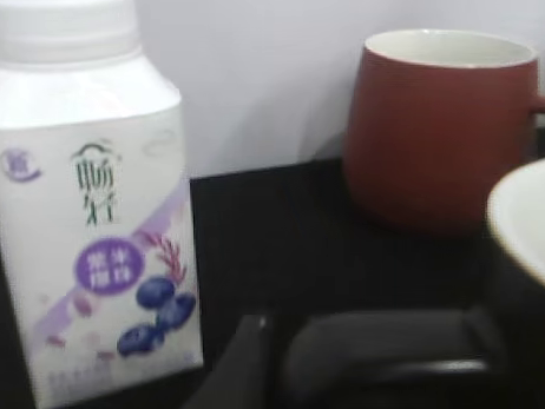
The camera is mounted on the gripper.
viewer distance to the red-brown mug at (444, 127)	0.249 m.
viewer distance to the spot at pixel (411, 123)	0.254 m.
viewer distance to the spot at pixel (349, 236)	0.272 m.
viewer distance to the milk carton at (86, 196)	0.158 m.
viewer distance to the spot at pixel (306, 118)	0.347 m.
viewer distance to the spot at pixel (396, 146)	0.260 m.
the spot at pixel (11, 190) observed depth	0.152 m.
